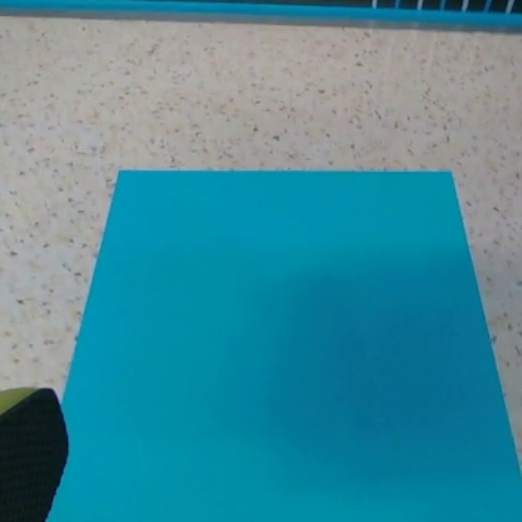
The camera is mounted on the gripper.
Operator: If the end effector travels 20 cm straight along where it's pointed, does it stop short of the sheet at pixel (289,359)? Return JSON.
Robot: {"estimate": false}
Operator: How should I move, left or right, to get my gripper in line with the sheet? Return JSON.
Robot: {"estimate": "left"}
